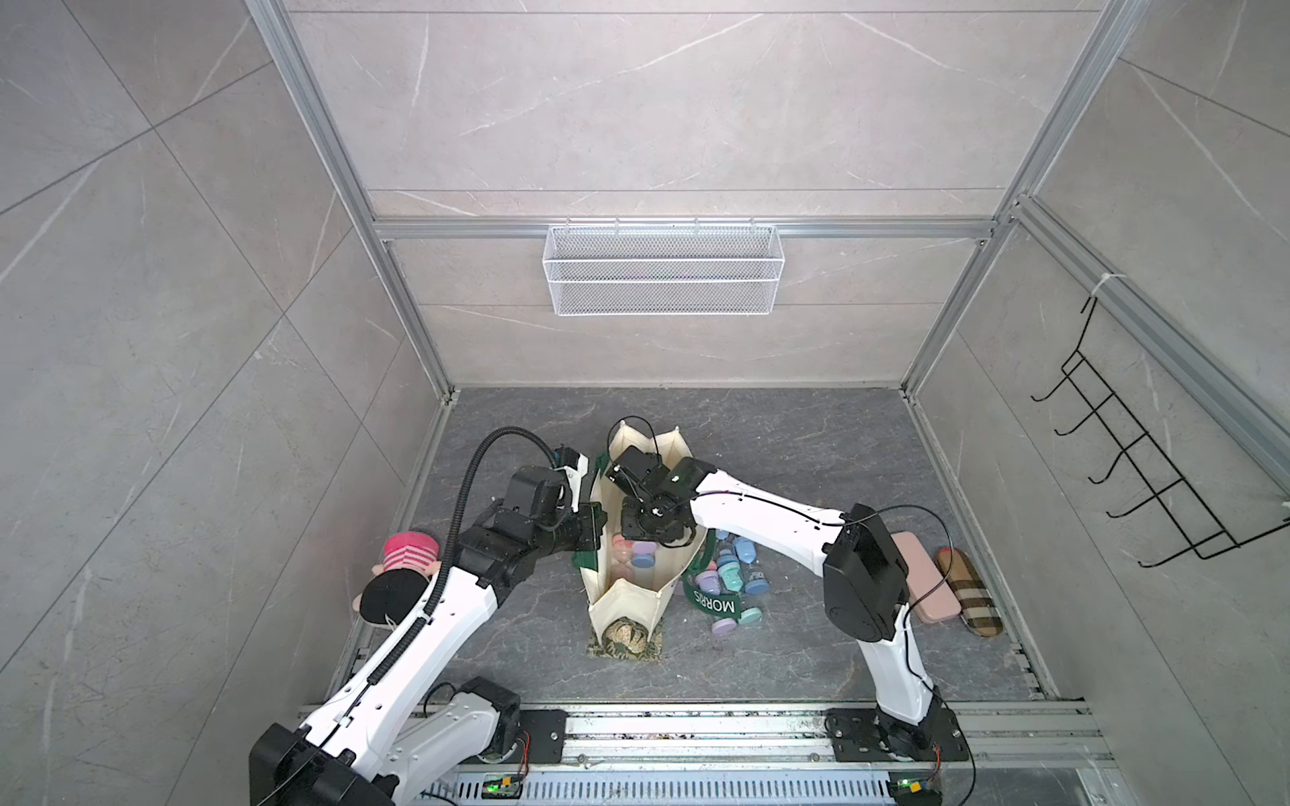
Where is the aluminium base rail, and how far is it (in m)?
(594, 751), 0.743 m
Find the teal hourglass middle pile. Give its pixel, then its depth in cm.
(728, 570), 89.1 cm
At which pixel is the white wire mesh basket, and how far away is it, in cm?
(618, 279), 89.9 cm
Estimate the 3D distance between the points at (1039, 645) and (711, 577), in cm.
61.1
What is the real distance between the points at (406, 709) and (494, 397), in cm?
86.2
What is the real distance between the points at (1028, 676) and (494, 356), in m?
1.253
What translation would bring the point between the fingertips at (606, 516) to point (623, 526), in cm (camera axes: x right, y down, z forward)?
2.9, 1.5, -0.7
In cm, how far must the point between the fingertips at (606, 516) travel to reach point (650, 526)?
8.1
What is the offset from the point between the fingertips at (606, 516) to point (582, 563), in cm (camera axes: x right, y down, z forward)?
-2.7, 5.4, -7.7
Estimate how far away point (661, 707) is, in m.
0.786
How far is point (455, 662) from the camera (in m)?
0.826
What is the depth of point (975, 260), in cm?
99.1
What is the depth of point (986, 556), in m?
1.003
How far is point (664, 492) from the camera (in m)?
0.629
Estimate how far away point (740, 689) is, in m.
0.799
